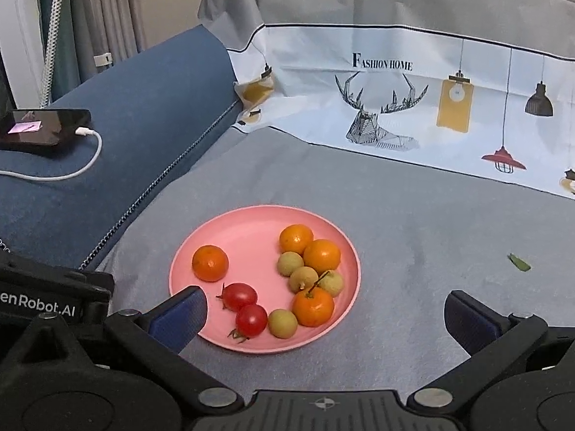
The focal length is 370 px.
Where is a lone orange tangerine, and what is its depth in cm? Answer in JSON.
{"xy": [210, 263], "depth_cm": 36.6}
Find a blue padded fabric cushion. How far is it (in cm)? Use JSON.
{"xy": [133, 132], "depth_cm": 41.4}
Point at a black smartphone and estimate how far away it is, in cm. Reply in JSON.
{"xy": [36, 127], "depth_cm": 31.8}
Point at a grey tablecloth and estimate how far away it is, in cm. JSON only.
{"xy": [452, 249], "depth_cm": 42.8}
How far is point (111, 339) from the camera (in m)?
0.074
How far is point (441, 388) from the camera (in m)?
0.060
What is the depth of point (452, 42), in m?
0.610
